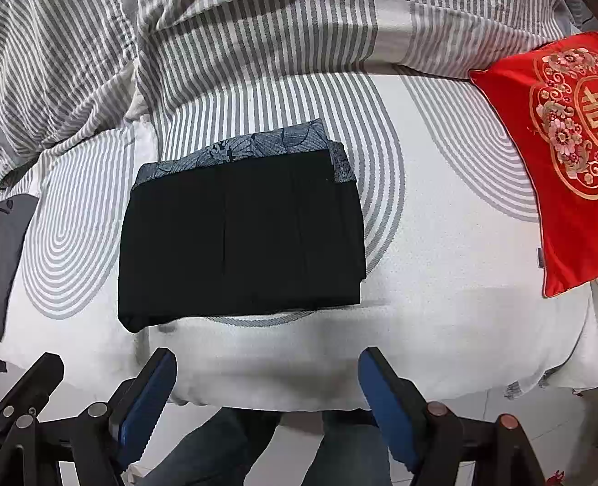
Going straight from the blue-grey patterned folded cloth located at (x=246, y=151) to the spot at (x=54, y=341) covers forty-eight centimetres.
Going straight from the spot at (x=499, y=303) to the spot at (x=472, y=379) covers ten centimetres.
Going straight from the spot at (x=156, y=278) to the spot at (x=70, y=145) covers forty-one centimetres.
